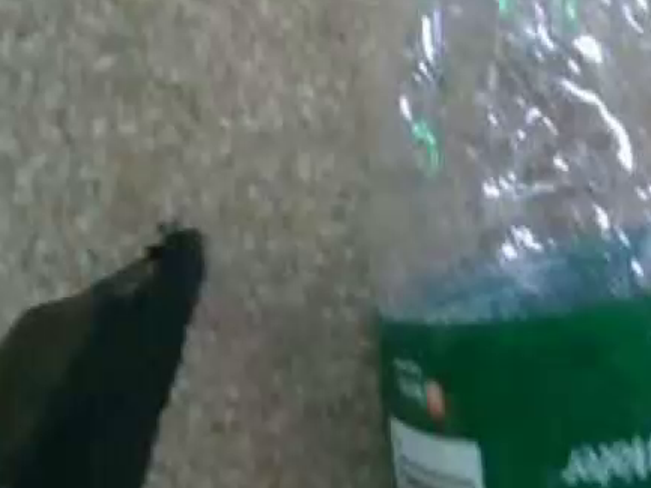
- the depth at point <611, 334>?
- 89 millimetres
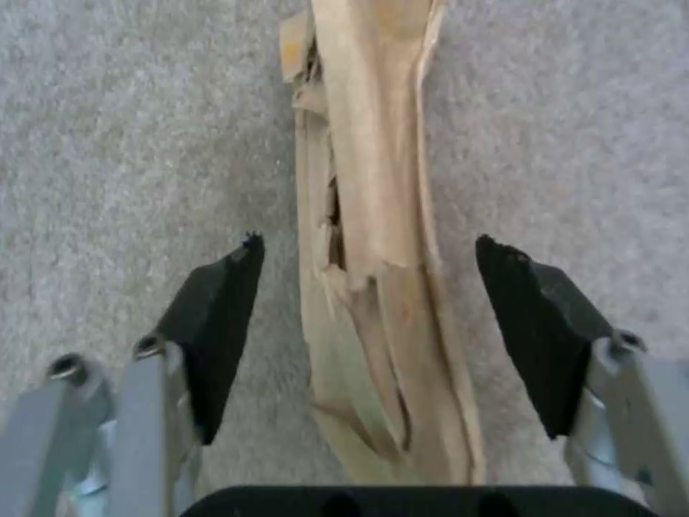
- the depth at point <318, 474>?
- 146 millimetres
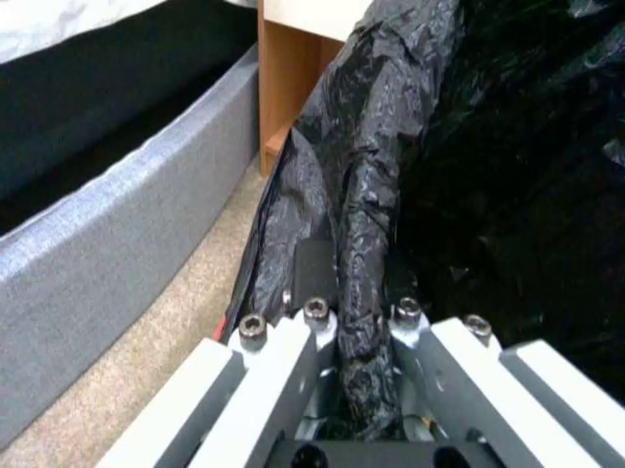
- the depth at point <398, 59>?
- 111 millimetres
